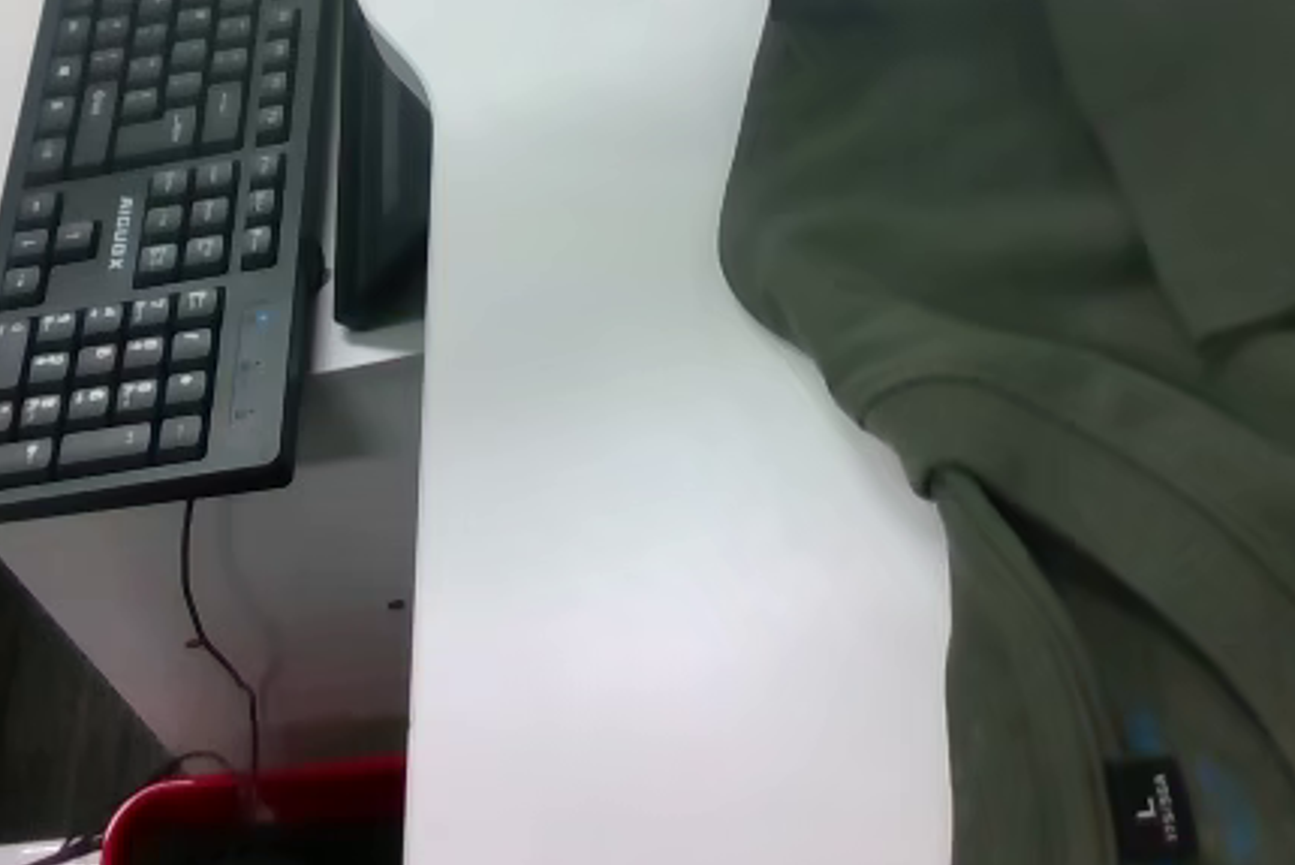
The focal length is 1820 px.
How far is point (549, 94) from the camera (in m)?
0.453
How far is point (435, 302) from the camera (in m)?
0.420
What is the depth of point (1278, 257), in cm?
36.9
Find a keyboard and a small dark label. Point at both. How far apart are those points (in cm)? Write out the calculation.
Keyboard: at (140, 351), depth: about 66.0 cm
Small dark label: at (1148, 788), depth: about 30.1 cm
Gap across the image: about 24.3 cm
Depth gap = 66.0 - 30.1 = 35.9 cm
Distance = sqrt(gap across the image^2 + depth gap^2) = sqrt(24.3^2 + 35.9^2) = 43.4 cm
